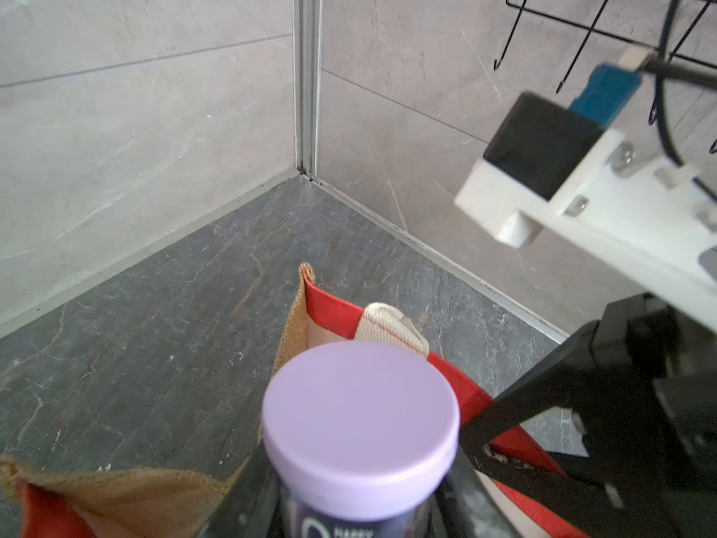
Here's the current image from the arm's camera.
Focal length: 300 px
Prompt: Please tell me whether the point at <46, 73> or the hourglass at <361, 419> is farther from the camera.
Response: the point at <46, 73>

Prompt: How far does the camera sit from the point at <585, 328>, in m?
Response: 0.118 meters

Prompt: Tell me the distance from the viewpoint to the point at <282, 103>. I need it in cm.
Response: 55.6 centimeters

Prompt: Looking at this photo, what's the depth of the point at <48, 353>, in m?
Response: 0.355 meters

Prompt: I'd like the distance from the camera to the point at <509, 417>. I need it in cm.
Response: 11.9 centimeters

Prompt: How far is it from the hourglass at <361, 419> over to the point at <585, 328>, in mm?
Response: 102 millimeters

